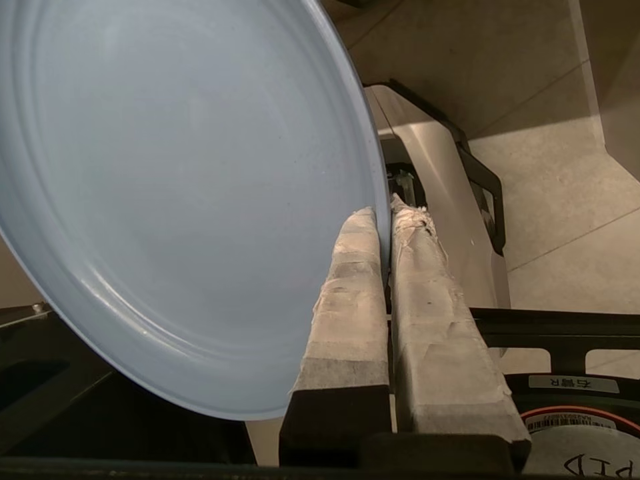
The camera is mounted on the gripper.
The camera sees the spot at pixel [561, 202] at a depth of 100.7 centimetres.
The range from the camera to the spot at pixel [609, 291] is 104.7 centimetres.
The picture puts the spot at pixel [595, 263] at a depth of 103.3 centimetres.
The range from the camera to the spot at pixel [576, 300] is 108.7 centimetres.
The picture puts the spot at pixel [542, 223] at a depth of 104.4 centimetres.
